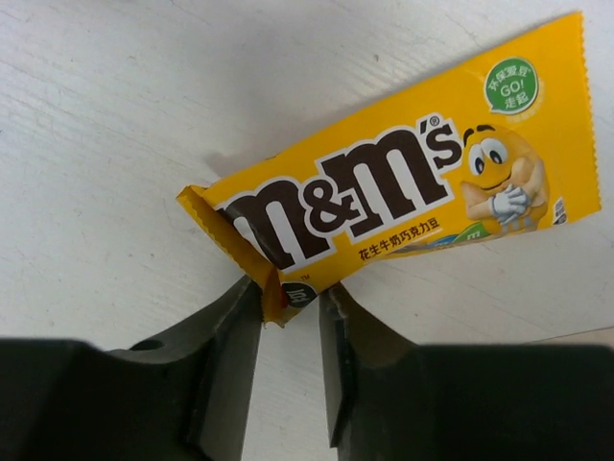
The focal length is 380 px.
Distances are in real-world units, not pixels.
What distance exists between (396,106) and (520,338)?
0.373ft

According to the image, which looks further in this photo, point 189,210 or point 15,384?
point 189,210

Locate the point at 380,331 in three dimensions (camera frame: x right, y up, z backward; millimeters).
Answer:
(17, -22, -86)

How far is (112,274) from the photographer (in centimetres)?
14.9

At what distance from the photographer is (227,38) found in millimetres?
116

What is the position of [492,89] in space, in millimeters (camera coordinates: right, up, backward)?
(57, 45, -114)

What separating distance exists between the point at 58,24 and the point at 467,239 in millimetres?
147

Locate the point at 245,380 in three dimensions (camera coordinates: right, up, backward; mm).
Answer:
(-18, -42, -109)

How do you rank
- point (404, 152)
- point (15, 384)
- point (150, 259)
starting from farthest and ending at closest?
point (150, 259) > point (404, 152) > point (15, 384)

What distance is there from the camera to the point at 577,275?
14.7 centimetres

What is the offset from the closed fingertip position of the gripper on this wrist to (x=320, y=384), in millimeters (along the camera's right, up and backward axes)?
(12, -51, -21)

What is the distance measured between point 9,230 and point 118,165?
0.053 metres

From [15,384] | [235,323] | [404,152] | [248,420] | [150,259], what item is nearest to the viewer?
[15,384]

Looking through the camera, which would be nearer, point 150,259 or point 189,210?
point 189,210

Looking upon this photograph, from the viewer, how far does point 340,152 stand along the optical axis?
117 mm

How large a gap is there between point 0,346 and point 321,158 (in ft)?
0.313

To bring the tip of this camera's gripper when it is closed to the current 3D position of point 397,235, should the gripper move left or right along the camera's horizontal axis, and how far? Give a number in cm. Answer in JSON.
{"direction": "right", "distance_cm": 3.5}

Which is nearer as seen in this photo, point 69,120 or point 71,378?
point 71,378

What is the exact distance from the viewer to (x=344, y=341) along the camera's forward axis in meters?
0.080

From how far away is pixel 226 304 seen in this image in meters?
0.104

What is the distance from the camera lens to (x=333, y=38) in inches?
4.55

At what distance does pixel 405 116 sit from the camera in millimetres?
116

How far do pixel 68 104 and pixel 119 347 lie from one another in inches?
3.96

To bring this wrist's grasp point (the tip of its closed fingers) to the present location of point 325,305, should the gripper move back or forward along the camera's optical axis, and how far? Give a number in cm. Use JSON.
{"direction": "back", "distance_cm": 2.9}

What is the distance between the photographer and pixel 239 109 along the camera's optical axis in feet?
0.407

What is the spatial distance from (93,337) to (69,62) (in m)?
0.109

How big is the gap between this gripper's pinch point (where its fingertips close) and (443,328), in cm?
6.8
